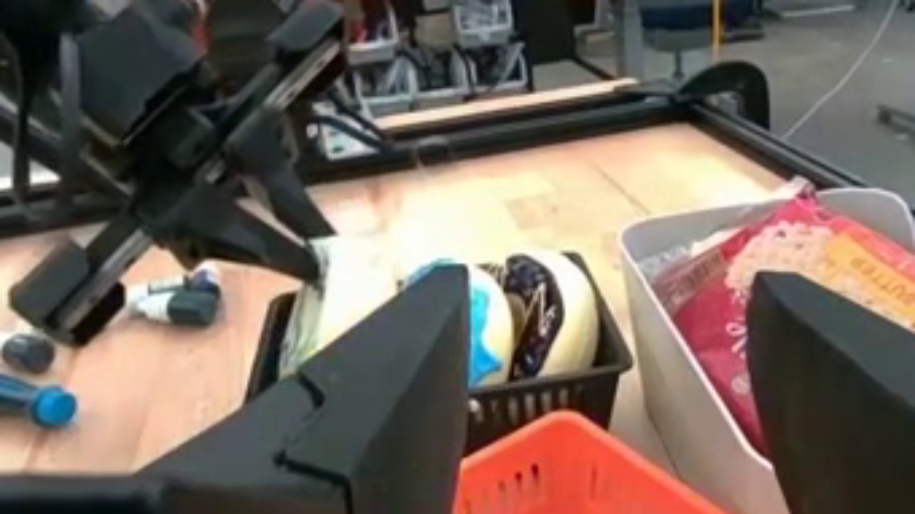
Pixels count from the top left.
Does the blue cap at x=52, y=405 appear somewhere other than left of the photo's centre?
no
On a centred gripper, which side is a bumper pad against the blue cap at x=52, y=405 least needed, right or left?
right
